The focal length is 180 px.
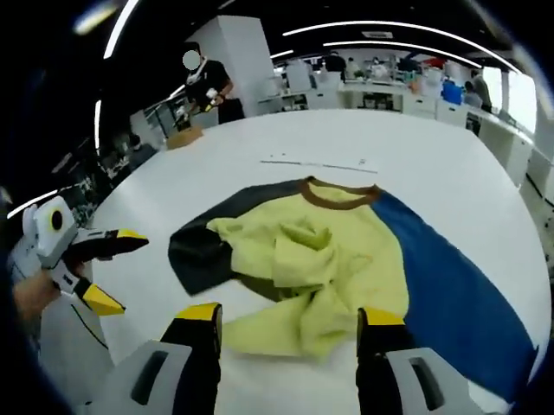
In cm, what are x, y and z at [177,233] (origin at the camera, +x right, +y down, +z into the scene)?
(-19.9, 2.1, 30.0)

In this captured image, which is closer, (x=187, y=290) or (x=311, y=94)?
(x=187, y=290)

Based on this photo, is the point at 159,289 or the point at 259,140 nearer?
the point at 159,289

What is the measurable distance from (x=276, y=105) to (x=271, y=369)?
129.36 inches

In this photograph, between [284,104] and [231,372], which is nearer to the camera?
[231,372]

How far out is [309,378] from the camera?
0.11 metres

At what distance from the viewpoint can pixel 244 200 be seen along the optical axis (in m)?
0.34

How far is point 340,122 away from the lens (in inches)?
23.04

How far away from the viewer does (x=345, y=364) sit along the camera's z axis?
0.11m

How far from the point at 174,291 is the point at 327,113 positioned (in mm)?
855

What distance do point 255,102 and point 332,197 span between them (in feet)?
9.12

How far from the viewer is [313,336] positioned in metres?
0.12

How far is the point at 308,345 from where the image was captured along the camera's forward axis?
0.385 feet

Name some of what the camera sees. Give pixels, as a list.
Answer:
- dark-and-blue template [450,285]

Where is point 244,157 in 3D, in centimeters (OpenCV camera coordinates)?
(-12.1, -18.9, 51.3)

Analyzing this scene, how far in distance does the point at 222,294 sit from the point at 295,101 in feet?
11.07

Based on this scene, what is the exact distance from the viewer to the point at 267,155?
1.591 ft

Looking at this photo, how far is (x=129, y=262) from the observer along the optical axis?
30.0 centimetres
